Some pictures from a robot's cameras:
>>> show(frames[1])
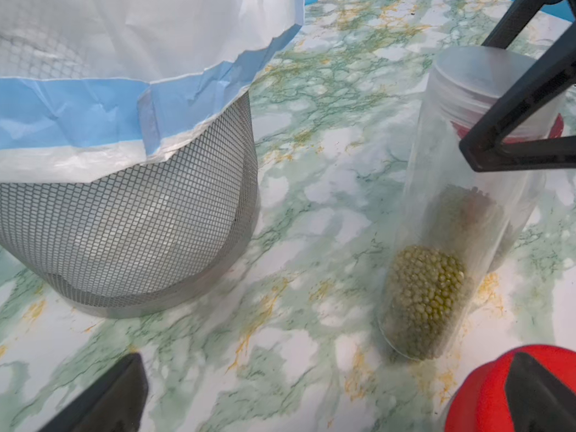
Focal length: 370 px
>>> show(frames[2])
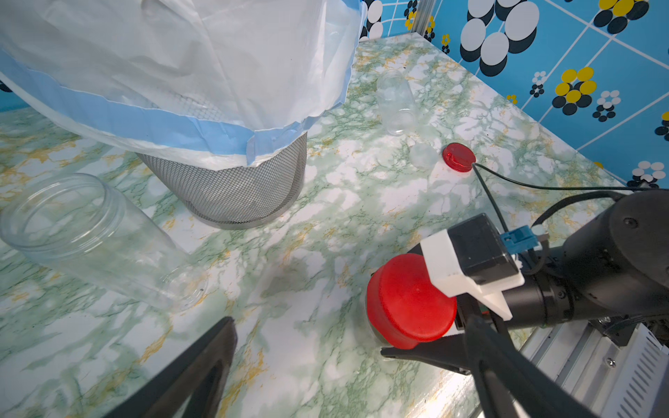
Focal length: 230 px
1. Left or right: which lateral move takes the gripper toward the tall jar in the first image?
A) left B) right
B) right
